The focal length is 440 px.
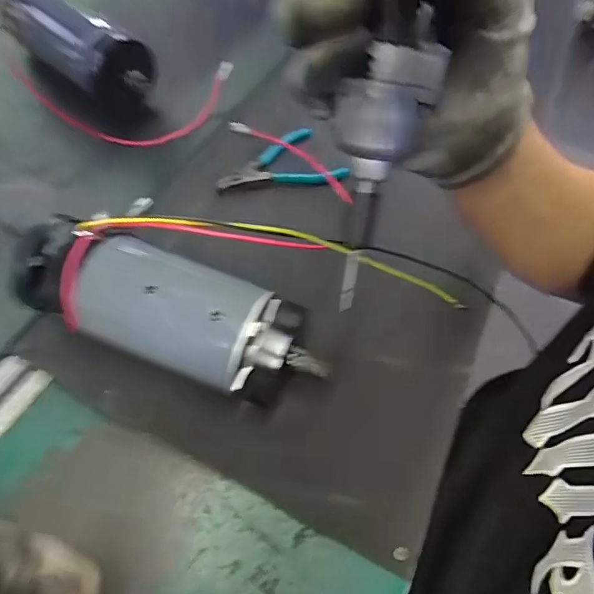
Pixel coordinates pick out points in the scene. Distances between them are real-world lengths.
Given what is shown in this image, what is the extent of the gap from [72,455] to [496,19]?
1.178ft

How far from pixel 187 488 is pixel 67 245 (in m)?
0.195

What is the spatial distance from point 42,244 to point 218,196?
0.170m

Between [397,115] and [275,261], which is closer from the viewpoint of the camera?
[397,115]

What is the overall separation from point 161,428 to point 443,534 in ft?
0.753

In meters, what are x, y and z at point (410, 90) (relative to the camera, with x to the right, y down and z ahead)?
(0.046, -0.084, 0.179)

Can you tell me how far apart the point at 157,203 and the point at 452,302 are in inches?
11.53

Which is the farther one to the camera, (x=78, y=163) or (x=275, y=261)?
(x=78, y=163)

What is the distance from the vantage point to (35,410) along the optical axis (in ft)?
1.091

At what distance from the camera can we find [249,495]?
0.314 meters

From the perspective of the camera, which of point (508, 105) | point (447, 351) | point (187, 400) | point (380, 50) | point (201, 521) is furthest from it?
point (447, 351)

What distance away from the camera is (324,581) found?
290 mm

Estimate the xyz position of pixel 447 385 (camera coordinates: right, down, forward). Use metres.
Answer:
(0.127, 0.075, 0.372)

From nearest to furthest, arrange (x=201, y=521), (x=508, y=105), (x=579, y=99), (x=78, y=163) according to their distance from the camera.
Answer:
(x=508, y=105), (x=201, y=521), (x=78, y=163), (x=579, y=99)

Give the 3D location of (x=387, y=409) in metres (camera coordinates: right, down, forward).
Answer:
(0.074, 0.093, 0.363)

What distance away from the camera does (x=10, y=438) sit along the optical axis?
1.047ft

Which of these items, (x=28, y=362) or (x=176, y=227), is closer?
(x=176, y=227)

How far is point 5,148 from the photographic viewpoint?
49.0cm

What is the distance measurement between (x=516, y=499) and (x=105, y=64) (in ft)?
1.929

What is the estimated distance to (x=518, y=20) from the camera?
17.2cm

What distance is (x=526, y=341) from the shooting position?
39.6cm

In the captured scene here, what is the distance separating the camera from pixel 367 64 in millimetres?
174

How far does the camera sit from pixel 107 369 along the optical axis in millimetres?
349
